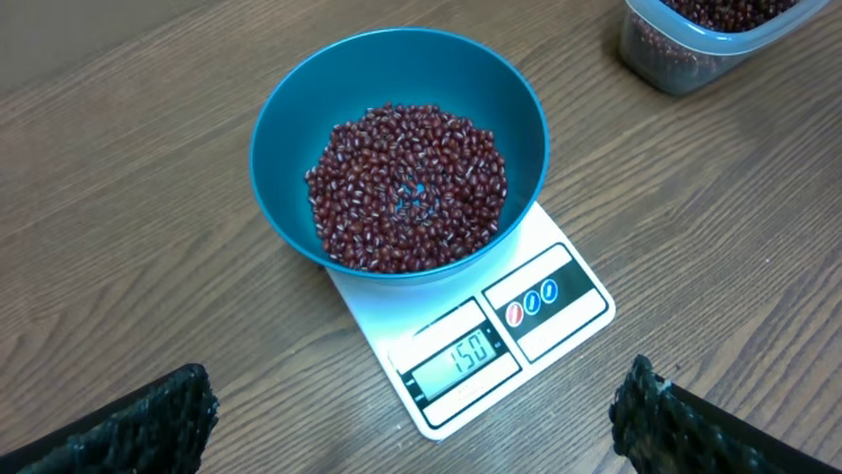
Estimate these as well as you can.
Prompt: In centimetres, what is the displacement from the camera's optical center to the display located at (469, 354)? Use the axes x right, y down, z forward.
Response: 2.9, 7.4, 27.2

